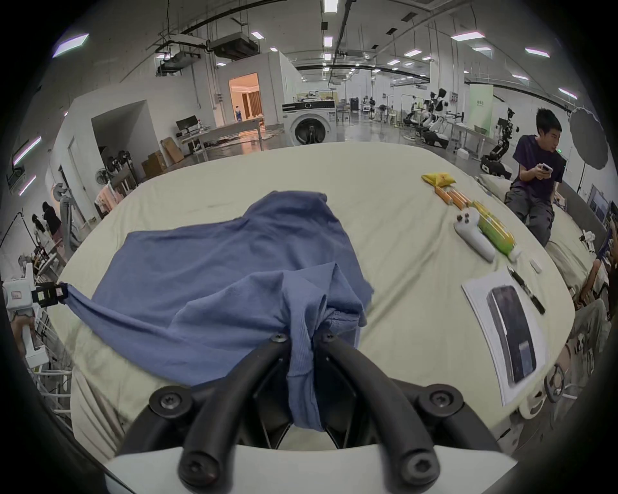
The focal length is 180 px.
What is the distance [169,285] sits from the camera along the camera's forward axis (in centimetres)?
27.8

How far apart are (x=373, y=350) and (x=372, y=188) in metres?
0.412

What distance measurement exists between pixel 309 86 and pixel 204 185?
25.172 feet

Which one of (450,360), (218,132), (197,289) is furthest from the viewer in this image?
(218,132)

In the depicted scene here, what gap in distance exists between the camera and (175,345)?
7.48 inches

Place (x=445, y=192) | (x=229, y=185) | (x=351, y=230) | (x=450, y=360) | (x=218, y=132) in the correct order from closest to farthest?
(x=450, y=360) < (x=351, y=230) < (x=445, y=192) < (x=229, y=185) < (x=218, y=132)

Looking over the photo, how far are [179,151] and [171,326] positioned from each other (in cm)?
620.3

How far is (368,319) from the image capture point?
21.8 centimetres

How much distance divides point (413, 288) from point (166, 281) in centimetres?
44.1

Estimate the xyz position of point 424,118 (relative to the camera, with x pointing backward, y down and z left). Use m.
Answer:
(-3.868, -3.907, -3.481)

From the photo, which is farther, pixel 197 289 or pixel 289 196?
pixel 289 196

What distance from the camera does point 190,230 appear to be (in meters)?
0.381

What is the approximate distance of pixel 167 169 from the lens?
149.58 inches

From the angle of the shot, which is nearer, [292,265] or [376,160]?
[292,265]

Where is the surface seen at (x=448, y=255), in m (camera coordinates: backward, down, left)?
(-0.276, 0.015, -0.259)

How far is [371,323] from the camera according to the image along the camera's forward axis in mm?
214

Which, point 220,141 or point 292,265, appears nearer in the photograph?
point 292,265

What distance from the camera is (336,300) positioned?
7.61 inches

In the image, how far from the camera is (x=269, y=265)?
0.296 metres

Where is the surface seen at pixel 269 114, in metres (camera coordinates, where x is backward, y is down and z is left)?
(-5.288, -4.740, 1.409)

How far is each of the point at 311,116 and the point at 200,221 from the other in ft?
6.071

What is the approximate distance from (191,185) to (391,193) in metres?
0.751

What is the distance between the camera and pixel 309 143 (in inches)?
76.52
